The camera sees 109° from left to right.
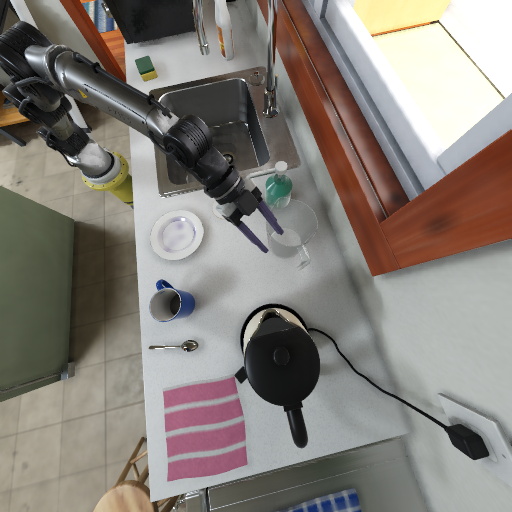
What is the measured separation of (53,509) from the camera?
1.119 meters

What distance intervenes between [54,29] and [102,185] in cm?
233.4

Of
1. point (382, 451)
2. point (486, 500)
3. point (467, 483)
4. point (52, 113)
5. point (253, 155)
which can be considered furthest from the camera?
point (253, 155)

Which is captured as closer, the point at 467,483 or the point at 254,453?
the point at 467,483

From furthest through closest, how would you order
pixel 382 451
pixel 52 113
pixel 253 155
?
pixel 253 155, pixel 382 451, pixel 52 113

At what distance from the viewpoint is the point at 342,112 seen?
410mm

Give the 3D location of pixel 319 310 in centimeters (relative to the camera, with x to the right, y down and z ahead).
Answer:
(17.6, 15.1, 50.5)

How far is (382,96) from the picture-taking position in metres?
0.364

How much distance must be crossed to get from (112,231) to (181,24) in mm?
1485

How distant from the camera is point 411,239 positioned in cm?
28.4

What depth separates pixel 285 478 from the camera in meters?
0.458

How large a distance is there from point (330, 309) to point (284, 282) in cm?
14.5

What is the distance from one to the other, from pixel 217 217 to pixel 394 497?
86.0 centimetres

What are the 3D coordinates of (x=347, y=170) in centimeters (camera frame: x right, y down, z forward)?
(20.0, -18.7, 39.7)

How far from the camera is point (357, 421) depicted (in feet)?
1.424

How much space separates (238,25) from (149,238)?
1107 millimetres

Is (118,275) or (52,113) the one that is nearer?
(52,113)

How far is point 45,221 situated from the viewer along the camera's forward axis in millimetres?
1414

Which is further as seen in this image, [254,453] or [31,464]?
[31,464]

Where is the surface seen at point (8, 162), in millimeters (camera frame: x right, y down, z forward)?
(-2563, -968, 1881)

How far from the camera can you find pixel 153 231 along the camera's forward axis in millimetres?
576

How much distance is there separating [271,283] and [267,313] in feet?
0.732

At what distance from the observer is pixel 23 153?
190.6cm
